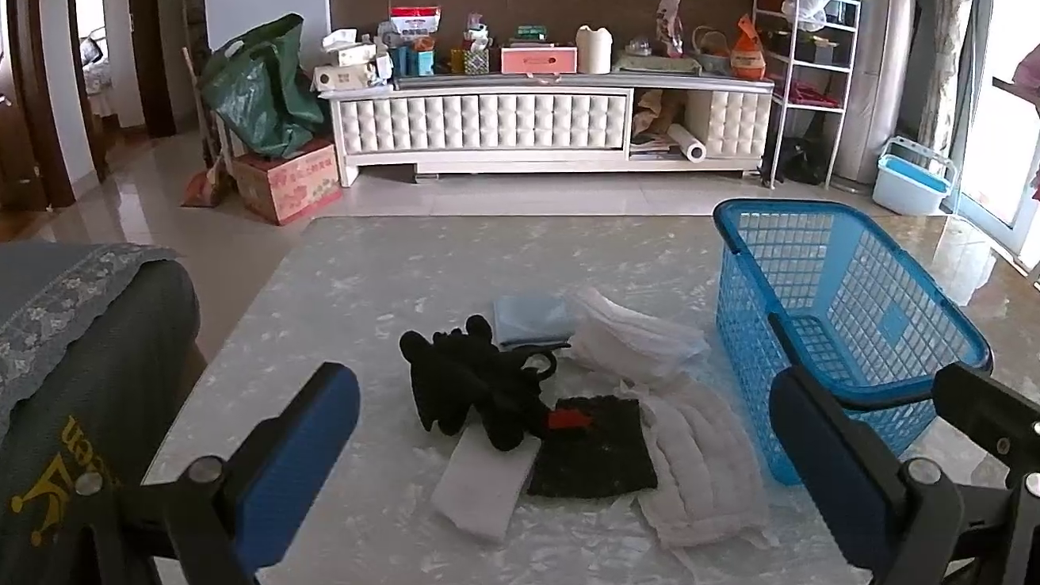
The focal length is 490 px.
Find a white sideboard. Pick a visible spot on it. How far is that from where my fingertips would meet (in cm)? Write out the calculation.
Where the fingertips would meet: pixel (558, 349), depth: about 13.1 cm
White sideboard: pixel (498, 122), depth: about 171.5 cm
Ahead = object depth - fingertip depth = 171.5 - 13.1 = 158.4 cm
Right of the fingertips: about -21.9 cm
Down from the fingertips: about -39.3 cm
Total distance = sqrt(ahead^2 + right^2 + down^2) = sqrt(158.4^2 + (-21.9)^2 + (-39.3)^2) = 164.7 cm
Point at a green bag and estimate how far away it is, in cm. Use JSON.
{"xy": [256, 86], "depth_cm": 131.8}
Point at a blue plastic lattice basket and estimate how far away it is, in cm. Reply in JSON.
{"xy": [868, 319], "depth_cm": 40.7}
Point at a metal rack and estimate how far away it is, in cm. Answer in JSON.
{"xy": [789, 58], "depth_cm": 162.8}
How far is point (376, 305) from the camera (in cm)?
50.3
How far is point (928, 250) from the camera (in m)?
0.630
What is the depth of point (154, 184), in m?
1.777
